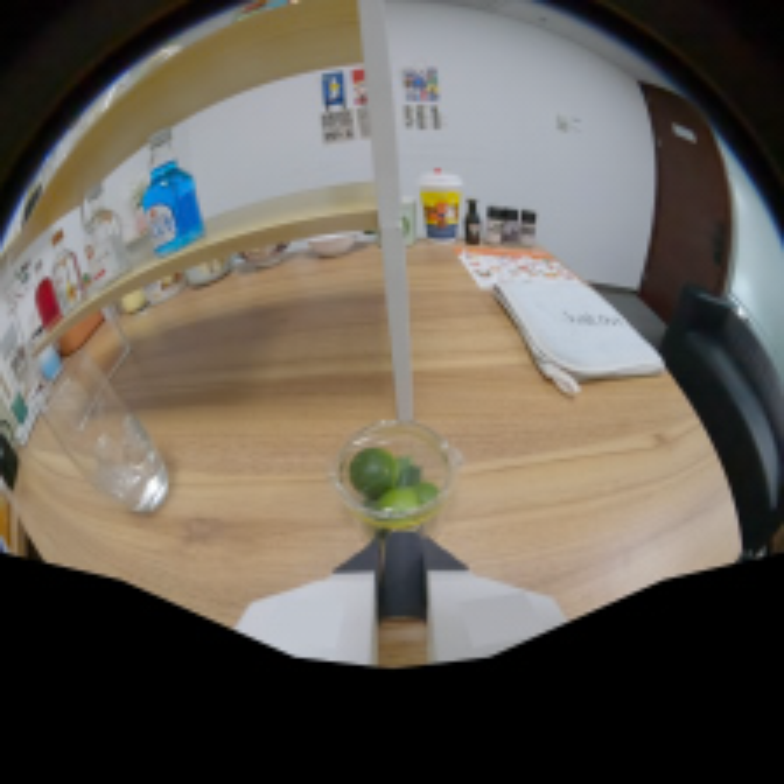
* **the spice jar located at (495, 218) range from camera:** 0.51 meters
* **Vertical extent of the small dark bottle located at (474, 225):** 0.07 meters
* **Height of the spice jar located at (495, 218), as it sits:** 0.08 meters
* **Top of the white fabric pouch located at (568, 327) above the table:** 0.02 meters
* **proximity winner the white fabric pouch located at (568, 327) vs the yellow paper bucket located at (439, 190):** The white fabric pouch
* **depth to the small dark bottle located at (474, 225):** 0.52 meters
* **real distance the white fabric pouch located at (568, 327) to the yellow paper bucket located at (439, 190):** 0.36 meters
